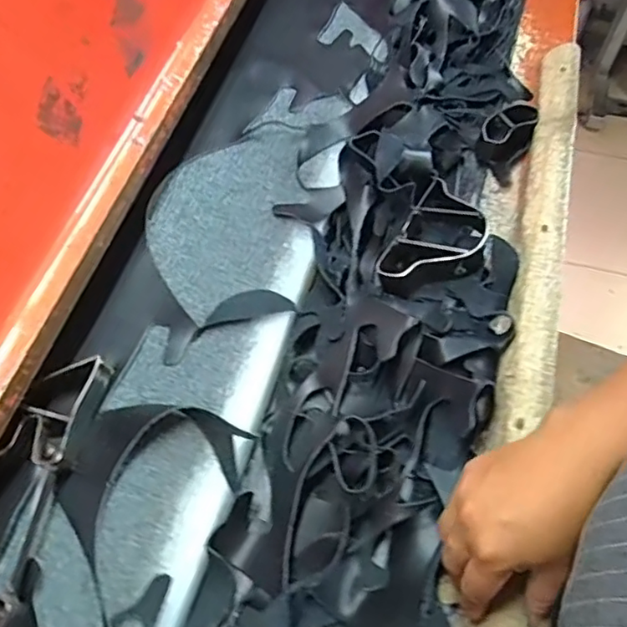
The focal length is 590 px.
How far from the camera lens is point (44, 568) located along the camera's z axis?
0.438 meters

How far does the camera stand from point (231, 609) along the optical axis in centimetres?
44.0

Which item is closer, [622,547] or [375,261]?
[622,547]

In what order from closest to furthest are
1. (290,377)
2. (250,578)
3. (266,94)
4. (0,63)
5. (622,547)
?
(622,547), (0,63), (250,578), (290,377), (266,94)

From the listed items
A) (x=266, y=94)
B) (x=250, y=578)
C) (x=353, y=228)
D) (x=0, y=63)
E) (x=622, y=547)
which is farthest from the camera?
(x=266, y=94)

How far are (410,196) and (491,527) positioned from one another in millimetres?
341

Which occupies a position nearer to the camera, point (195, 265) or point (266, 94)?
point (195, 265)

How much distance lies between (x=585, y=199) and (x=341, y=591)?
1672 millimetres

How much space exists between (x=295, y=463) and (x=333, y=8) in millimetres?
582

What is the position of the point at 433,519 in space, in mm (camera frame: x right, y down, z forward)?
(95, 162, 459)

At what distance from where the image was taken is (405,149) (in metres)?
0.587

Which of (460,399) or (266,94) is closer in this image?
(460,399)

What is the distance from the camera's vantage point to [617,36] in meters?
1.942

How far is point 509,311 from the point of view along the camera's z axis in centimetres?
52.4

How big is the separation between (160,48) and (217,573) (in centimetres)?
47.7

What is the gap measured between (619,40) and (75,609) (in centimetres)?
219.9

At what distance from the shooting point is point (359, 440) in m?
0.481

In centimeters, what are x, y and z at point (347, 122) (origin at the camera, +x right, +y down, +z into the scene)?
(3.8, -20.5, 63.2)

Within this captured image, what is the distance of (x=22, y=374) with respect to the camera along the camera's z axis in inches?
17.75

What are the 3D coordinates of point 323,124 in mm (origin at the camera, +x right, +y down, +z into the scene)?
(12, -204, 638)

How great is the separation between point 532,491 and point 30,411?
0.369 m

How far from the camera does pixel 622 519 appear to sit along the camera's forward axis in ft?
0.858

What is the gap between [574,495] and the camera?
0.336 meters
